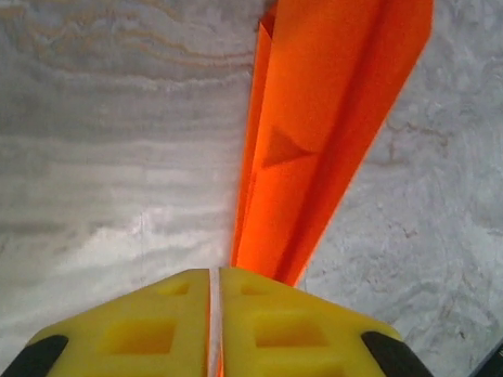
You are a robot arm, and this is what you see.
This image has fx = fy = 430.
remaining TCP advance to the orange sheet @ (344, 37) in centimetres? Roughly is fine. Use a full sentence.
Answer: The approach depth from the fingertips to the orange sheet is about 8cm.
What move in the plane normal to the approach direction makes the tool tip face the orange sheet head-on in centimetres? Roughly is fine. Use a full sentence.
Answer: To line the gripper up with the orange sheet, it should move 5cm to the right and 4cm up.
